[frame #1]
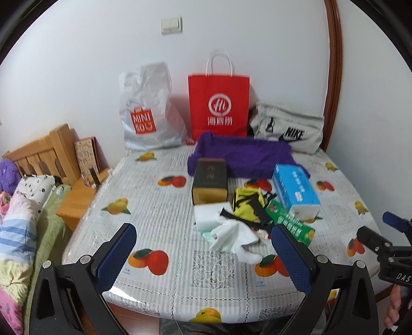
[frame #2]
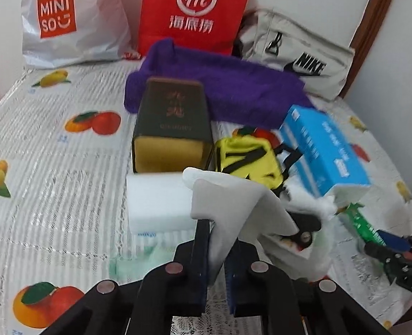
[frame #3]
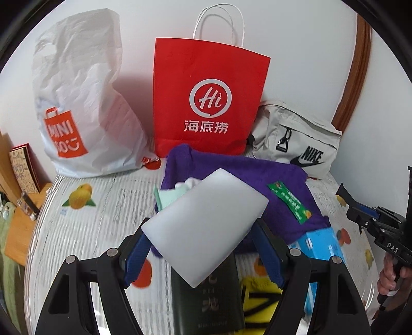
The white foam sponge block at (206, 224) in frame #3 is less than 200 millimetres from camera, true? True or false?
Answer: True
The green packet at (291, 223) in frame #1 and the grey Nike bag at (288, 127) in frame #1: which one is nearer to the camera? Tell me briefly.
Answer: Going with the green packet.
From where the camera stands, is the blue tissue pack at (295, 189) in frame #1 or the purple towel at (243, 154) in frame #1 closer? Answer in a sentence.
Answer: The closer one is the blue tissue pack.
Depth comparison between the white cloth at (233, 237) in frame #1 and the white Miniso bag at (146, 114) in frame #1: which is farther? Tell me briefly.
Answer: The white Miniso bag, I'd say.
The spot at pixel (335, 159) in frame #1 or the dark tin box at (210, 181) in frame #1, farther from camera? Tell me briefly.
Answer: The spot at pixel (335, 159) in frame #1.
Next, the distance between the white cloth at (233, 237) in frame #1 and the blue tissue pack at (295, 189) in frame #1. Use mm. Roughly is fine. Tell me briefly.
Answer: ~197 millimetres
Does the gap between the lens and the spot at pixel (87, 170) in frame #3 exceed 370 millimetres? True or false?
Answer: False
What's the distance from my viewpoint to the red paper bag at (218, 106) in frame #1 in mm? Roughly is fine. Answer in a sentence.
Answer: I'd say 582 millimetres.
